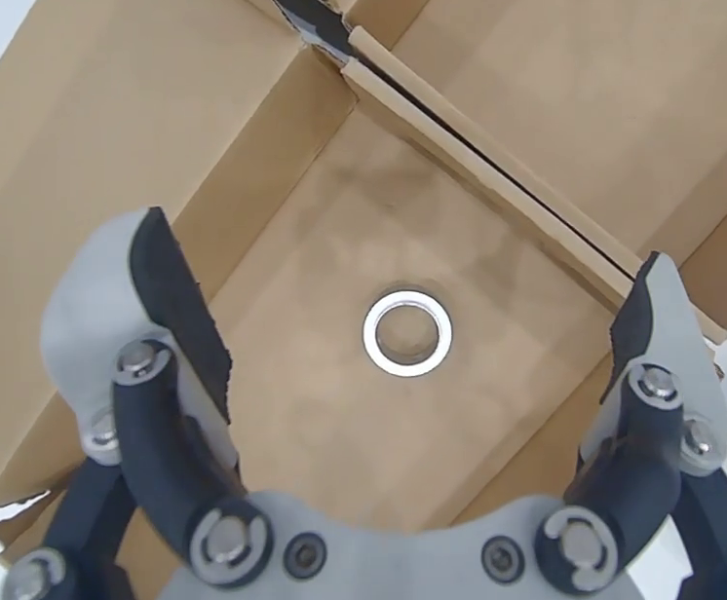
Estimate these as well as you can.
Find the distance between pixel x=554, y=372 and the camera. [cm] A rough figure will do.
27 centimeters or so.
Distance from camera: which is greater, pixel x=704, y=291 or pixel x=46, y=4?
Pixel x=46, y=4 is further.
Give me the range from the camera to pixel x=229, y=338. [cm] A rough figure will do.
Close to 29 centimeters.
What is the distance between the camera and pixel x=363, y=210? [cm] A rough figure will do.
It's roughly 26 centimeters from the lens.
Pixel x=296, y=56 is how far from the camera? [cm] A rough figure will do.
Maybe 19 centimeters.
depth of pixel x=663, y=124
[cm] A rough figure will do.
It's roughly 23 centimeters from the lens.
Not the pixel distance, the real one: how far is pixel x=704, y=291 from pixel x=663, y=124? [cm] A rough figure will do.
Just about 9 centimeters.
